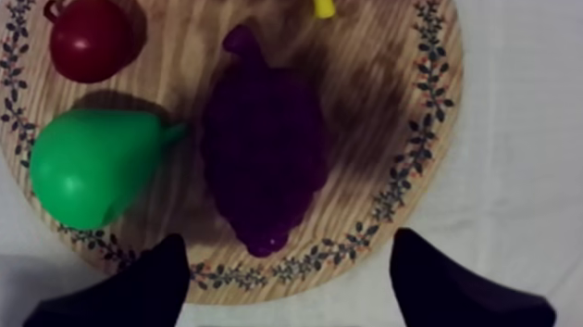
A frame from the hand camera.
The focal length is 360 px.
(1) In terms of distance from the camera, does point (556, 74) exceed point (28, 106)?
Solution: Yes.
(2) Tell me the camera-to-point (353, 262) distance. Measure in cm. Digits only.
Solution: 23.1
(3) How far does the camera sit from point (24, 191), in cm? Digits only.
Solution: 19.2
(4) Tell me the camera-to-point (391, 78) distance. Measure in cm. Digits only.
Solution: 20.4
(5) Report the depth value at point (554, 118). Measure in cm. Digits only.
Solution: 23.0
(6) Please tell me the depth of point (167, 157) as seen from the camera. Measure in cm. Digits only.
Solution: 20.7
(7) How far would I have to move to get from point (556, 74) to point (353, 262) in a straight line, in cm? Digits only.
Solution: 21.4
